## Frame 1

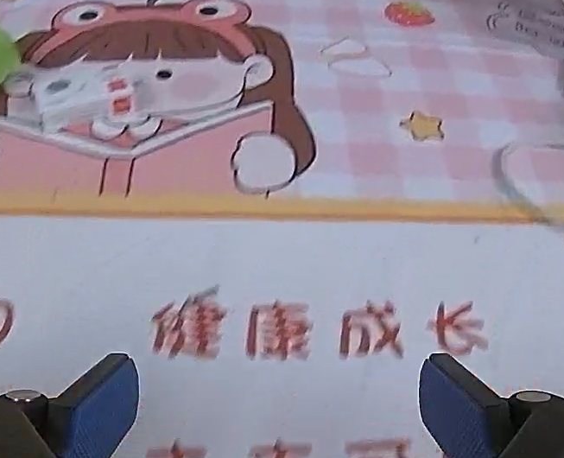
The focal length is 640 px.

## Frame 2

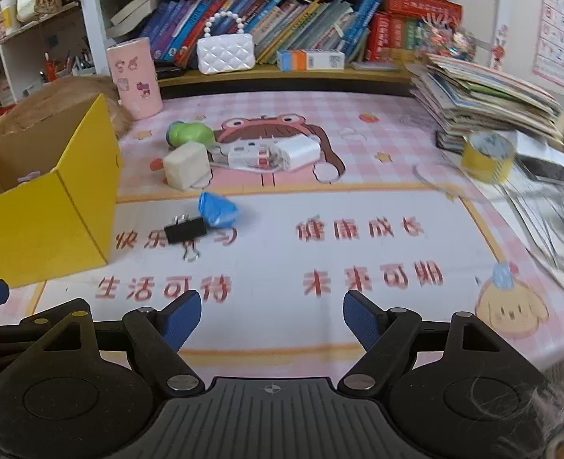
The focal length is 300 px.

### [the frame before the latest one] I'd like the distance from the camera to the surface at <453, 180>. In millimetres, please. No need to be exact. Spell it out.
three hundred twenty-nine millimetres

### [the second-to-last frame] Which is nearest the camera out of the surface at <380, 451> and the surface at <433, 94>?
the surface at <380, 451>

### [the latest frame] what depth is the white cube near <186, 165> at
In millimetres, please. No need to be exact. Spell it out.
three hundred forty millimetres

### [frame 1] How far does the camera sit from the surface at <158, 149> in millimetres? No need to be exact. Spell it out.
three hundred thirty-two millimetres

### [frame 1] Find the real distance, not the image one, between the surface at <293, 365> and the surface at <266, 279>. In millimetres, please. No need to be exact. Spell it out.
forty-four millimetres

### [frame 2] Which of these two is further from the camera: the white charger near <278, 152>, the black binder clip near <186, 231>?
the white charger

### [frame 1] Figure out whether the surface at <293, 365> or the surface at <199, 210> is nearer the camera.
the surface at <293, 365>

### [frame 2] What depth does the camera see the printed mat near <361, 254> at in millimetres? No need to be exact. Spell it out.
two hundred eighty millimetres

